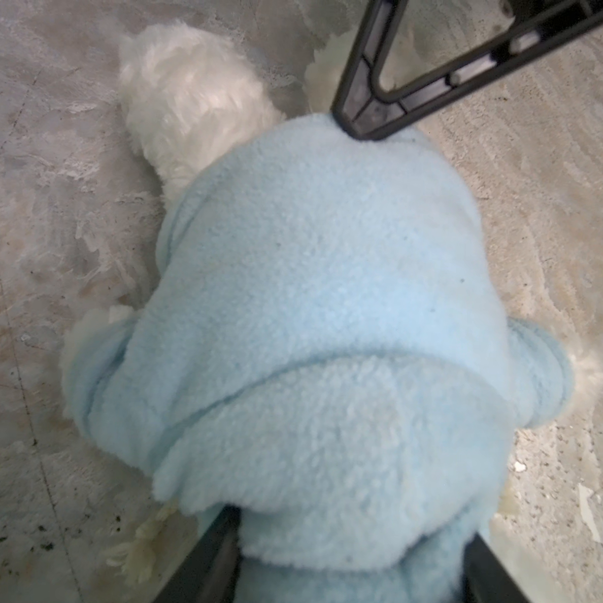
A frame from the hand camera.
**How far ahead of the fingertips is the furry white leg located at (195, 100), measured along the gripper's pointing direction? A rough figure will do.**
about 9 cm

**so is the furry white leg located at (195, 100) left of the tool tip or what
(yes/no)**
yes

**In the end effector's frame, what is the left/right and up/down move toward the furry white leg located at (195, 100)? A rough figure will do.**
left: 5 cm and up: 10 cm

